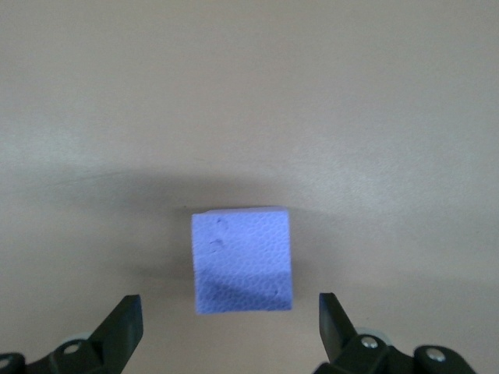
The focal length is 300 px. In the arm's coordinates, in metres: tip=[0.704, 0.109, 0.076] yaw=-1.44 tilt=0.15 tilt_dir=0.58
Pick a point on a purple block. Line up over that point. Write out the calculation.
Purple block: pixel (242, 255)
Going straight down, the gripper lands at: (234, 288)
Offset right in the picture ≈ 0.004 m
Offset up in the picture ≈ 0.021 m
Picture right, in the arm's axes = (cos(yaw), sin(yaw)) = (cos(-1.44), sin(-1.44)) = (0.130, -0.991)
Picture up, in the arm's axes = (-sin(yaw), cos(yaw)) = (0.991, 0.130)
Move = offset right × picture right + offset up × picture up = 0.004 × (0.130, -0.991) + 0.021 × (0.991, 0.130) = (0.021, -0.001) m
Target = tip + move = (0.704, 0.109) + (0.021, -0.001) = (0.725, 0.108) m
Length of the move = √(0.021² + (-0.001)²) = 0.021 m
Lined up before the move (within 0.02 m)? 0.021 ≥ 0.02, so no
